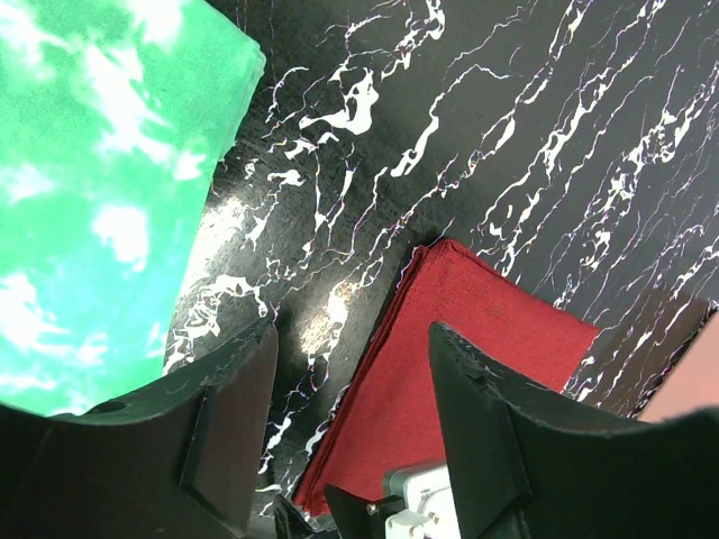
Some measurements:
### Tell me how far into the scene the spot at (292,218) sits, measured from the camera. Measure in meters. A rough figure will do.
0.28 m

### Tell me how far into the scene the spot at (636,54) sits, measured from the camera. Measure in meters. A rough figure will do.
0.38 m

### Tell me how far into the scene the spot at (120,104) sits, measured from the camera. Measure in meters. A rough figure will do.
0.19 m

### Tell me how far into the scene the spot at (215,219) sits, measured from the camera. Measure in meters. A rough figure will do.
0.26 m

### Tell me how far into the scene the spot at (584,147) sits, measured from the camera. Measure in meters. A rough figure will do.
0.39 m

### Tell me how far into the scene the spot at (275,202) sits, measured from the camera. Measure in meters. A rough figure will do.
0.28 m

